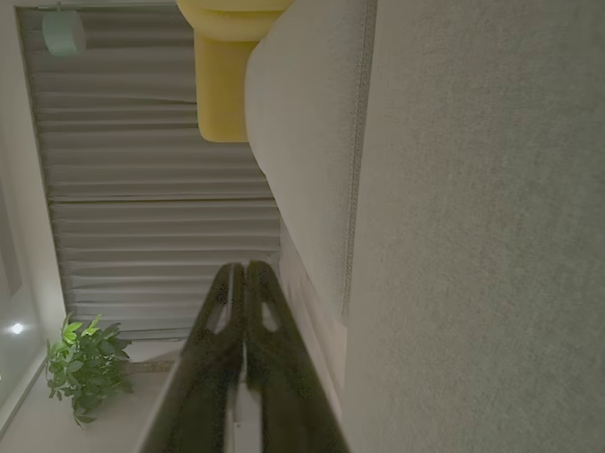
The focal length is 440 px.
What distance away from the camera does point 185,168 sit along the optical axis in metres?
3.767

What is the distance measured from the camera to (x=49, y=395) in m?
3.382

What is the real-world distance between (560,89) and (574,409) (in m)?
0.114

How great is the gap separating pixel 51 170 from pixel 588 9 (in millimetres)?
4127

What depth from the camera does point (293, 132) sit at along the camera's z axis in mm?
853

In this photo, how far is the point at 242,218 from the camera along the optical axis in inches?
156.81

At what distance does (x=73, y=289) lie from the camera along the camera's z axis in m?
3.905

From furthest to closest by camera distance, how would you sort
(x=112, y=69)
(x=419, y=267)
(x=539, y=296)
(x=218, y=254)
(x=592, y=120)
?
(x=218, y=254), (x=112, y=69), (x=419, y=267), (x=539, y=296), (x=592, y=120)

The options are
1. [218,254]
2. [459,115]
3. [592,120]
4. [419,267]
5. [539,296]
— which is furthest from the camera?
[218,254]

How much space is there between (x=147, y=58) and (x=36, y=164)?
1295 millimetres

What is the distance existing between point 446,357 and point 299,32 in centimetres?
70.2

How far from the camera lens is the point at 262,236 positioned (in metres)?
4.059

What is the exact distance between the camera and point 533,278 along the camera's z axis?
0.185 metres

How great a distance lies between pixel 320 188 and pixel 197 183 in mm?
3303

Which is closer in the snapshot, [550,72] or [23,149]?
[550,72]

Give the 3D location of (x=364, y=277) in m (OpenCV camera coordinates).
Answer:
(0.052, 0.044, 0.388)

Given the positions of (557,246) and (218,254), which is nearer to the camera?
(557,246)

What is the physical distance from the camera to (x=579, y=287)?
0.165 meters

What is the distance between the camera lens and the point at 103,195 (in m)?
3.712

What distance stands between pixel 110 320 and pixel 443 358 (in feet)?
14.242

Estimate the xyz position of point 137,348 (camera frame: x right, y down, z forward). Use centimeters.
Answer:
(-156.1, 116.5, 399.9)

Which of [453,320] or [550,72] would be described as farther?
[453,320]

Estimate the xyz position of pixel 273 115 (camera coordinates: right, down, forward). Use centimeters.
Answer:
(-7.7, -28.9, 115.7)
